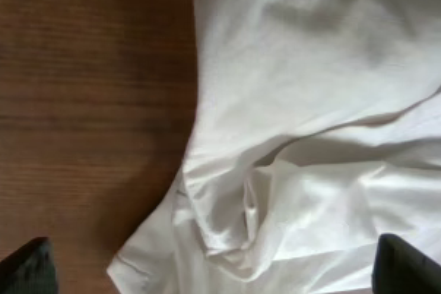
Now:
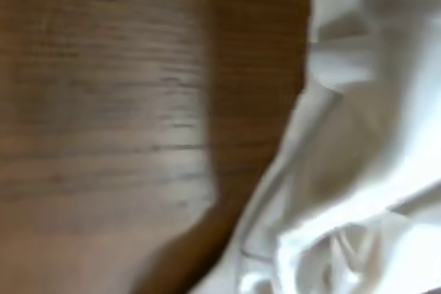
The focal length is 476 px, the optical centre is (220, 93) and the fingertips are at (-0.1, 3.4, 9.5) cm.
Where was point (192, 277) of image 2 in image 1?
[143, 212]
